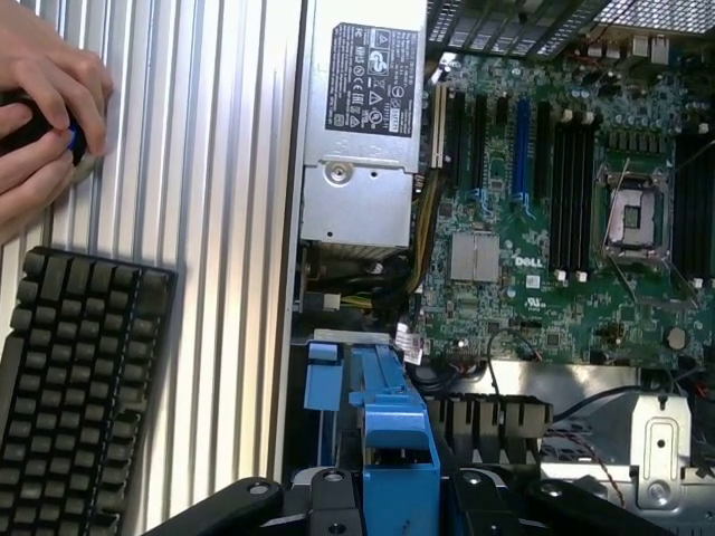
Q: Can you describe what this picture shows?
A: An opened Dell computer with its green circuit board exposed lies on a ridged metallic surface beside a black keyboard and a person's hands, with a black and blue gripper at the bottom edge.
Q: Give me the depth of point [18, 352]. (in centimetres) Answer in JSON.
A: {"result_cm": 35.5}
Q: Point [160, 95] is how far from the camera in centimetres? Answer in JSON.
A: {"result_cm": 40.7}
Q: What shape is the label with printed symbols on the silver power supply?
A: The label is rectangular.
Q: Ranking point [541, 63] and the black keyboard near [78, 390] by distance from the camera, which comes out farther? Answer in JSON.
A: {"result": "point [541, 63]"}
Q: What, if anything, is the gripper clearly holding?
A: Nothing clearly visible
